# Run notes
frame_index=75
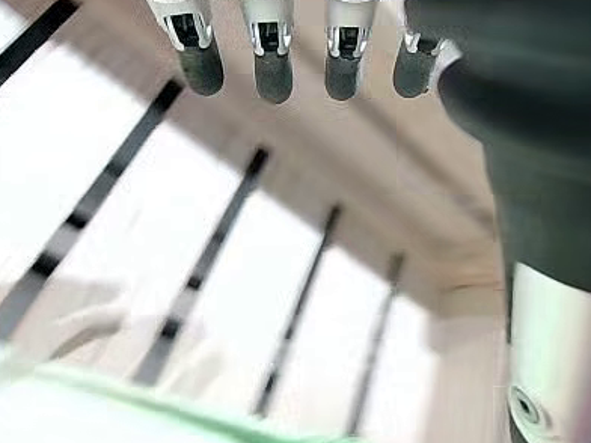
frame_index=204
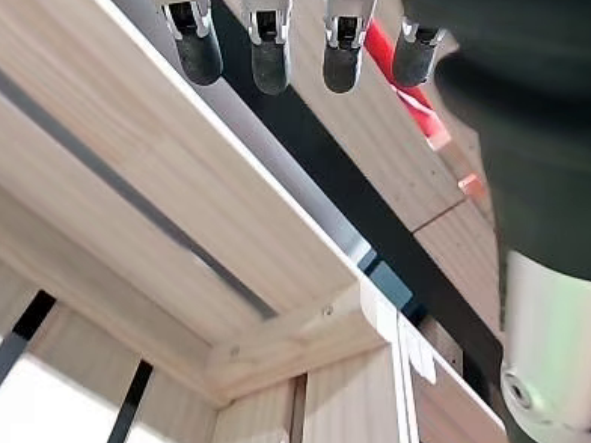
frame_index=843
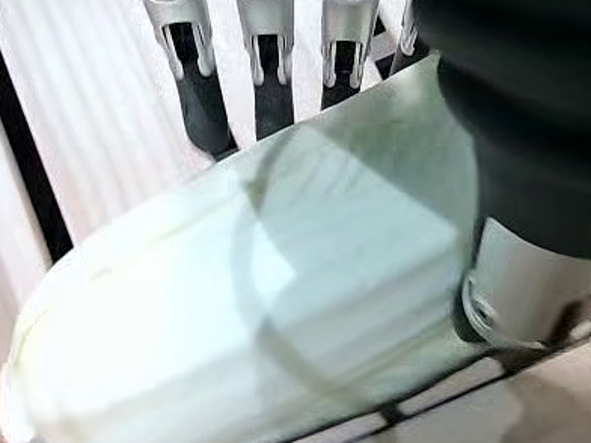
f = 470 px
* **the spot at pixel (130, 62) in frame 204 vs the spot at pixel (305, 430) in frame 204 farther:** The spot at pixel (305, 430) in frame 204.
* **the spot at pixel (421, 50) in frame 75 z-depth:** 15.2 cm.
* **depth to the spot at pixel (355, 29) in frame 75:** 16.0 cm.
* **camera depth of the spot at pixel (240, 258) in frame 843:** 11.1 cm.
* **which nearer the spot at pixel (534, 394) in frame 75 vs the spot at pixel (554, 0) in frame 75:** The spot at pixel (554, 0) in frame 75.
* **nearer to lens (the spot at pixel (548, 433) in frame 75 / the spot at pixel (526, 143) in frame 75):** The spot at pixel (526, 143) in frame 75.
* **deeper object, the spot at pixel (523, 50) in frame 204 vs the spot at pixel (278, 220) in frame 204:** The spot at pixel (278, 220) in frame 204.
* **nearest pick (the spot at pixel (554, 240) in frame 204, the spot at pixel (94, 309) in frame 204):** The spot at pixel (554, 240) in frame 204.
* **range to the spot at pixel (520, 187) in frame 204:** 6.7 cm.
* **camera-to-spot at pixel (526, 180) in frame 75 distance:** 6.8 cm.
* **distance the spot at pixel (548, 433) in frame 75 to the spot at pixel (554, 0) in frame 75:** 7.6 cm.
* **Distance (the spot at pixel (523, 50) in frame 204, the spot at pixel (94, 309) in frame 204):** 35.6 cm.
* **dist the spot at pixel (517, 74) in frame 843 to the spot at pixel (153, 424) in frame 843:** 10.4 cm.
